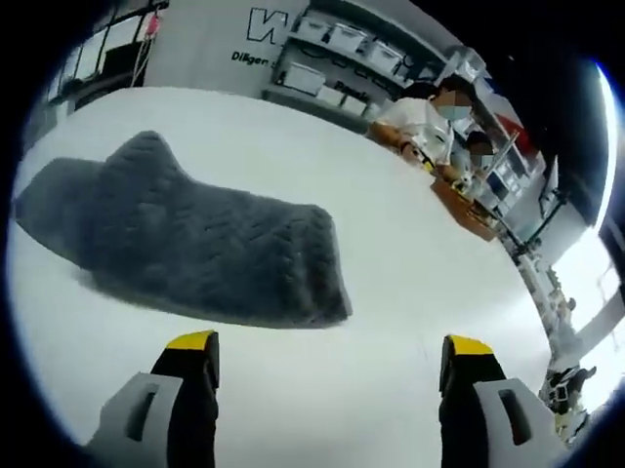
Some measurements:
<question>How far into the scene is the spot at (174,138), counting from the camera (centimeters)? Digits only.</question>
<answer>28.5</answer>
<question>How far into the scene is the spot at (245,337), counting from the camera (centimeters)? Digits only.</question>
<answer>15.4</answer>
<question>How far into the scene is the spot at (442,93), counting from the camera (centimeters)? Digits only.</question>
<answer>79.3</answer>
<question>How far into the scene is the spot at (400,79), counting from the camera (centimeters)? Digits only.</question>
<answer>185.0</answer>
